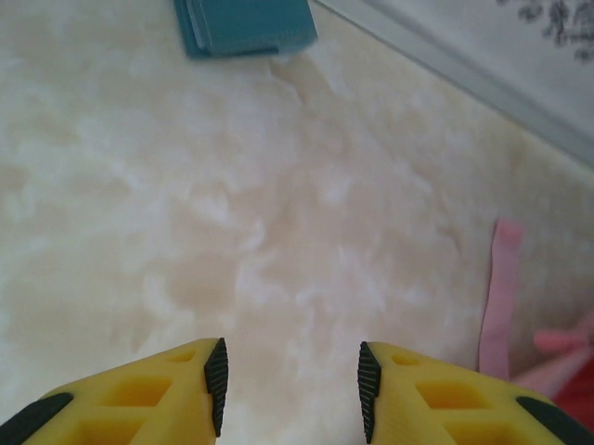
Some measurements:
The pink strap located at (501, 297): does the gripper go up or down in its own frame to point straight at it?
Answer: down
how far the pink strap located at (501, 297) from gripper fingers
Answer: about 244 mm
